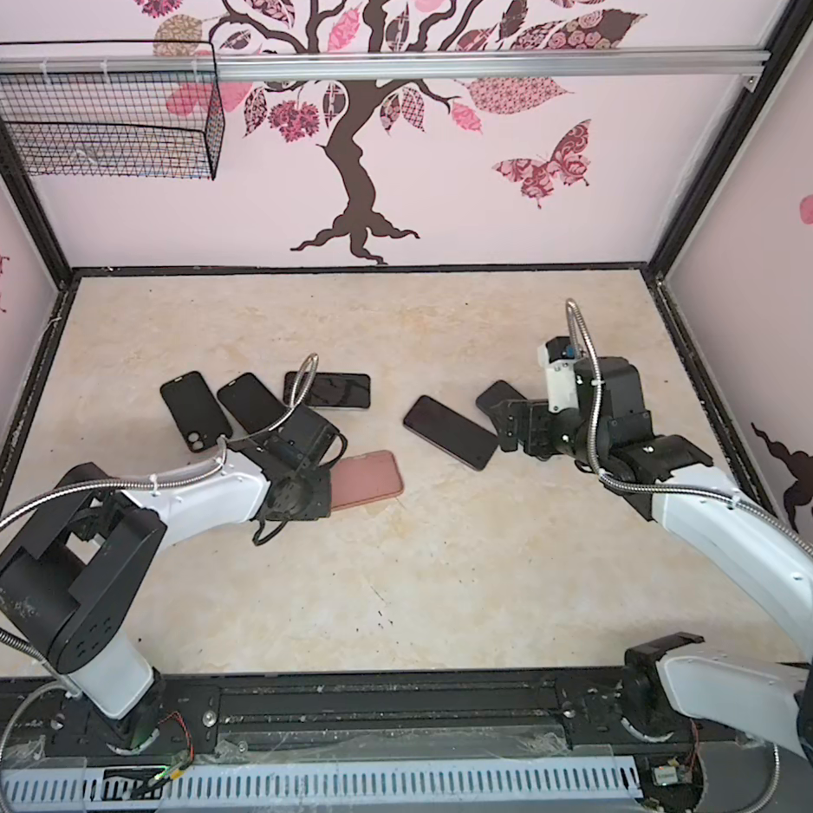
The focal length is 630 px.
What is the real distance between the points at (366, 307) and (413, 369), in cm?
16.7
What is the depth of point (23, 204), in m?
1.099
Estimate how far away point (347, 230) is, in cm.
122.9
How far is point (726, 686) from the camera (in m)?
0.563
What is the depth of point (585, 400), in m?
0.685
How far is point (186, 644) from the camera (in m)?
0.810
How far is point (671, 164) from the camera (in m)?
1.155
